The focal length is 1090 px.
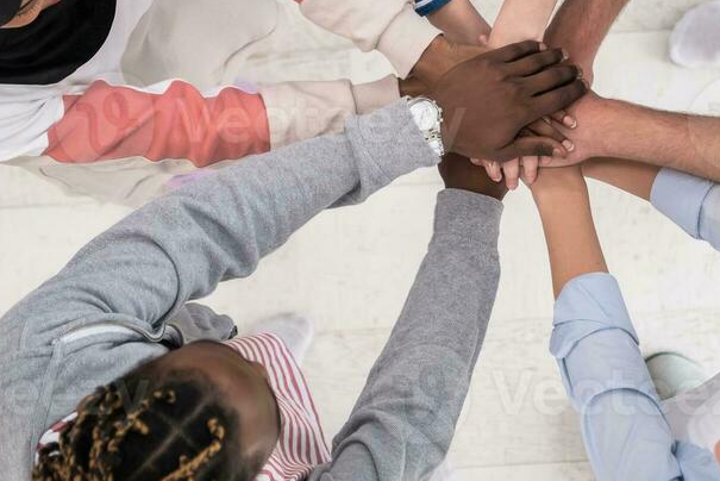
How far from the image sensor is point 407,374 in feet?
4.56

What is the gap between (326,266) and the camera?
7.31 feet

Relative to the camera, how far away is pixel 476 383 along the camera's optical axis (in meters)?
2.20

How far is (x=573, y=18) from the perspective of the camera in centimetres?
164

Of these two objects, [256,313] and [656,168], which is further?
[256,313]

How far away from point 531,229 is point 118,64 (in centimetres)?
88

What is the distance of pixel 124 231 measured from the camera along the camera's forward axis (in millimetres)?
1371

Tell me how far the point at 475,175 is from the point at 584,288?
23 centimetres

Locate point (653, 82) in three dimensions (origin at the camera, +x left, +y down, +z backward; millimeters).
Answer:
(-599, -321, -2160)

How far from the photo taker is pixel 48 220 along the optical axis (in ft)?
7.52

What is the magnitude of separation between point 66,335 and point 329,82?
678 mm

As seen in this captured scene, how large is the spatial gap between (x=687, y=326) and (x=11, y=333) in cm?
138

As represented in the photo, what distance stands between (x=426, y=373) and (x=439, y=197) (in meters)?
0.28

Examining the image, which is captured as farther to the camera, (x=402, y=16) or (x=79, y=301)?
(x=402, y=16)

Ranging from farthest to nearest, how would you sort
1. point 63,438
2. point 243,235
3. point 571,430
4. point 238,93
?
point 571,430 > point 238,93 > point 243,235 > point 63,438

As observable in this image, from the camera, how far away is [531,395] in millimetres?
2196

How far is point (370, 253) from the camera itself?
222cm

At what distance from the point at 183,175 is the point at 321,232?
449 mm

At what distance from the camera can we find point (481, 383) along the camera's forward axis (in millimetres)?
2200

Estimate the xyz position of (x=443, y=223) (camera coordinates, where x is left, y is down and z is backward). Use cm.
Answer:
(-12, -2, -153)

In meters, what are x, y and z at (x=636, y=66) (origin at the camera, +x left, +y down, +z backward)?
(-0.56, -0.35, -2.16)

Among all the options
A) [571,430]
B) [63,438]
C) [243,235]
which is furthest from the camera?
[571,430]
